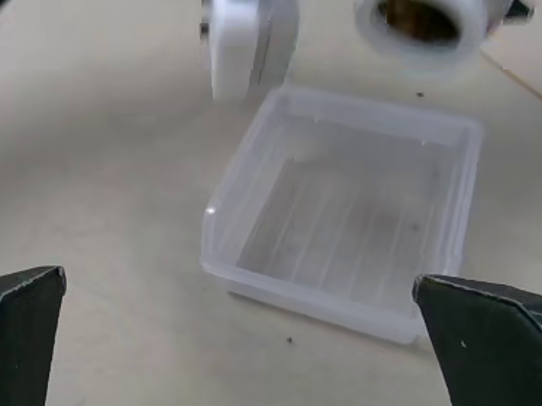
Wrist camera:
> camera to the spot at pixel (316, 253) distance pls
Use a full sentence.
The z-distance from the camera to the spot at pixel (316, 253) is 27.9 centimetres.
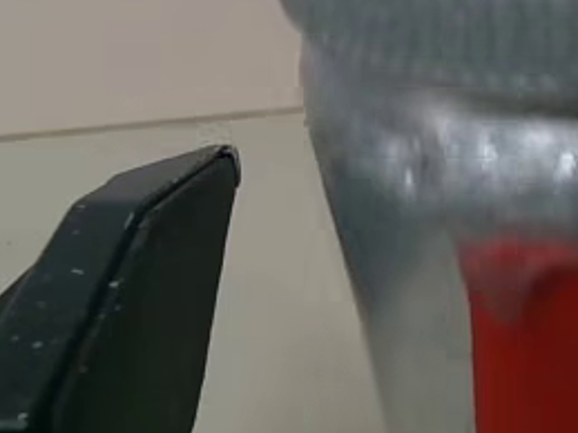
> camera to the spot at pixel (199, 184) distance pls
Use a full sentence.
The z-distance from the camera to the spot at pixel (199, 184) is 9.0 centimetres.
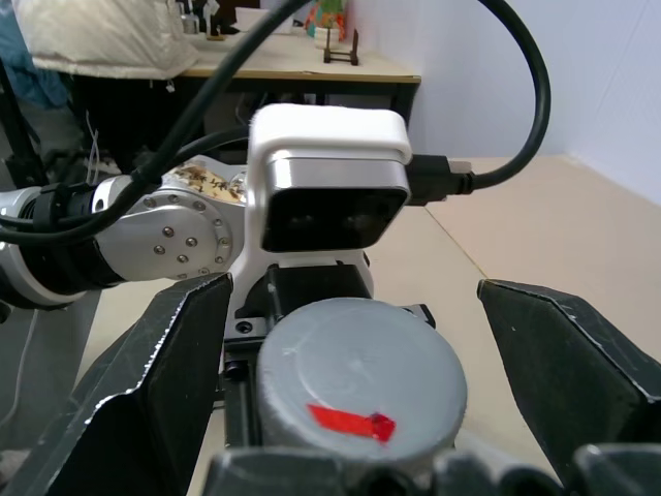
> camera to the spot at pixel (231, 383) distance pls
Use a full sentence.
The z-distance from the camera to the spot at pixel (231, 383) is 12.8 centimetres.
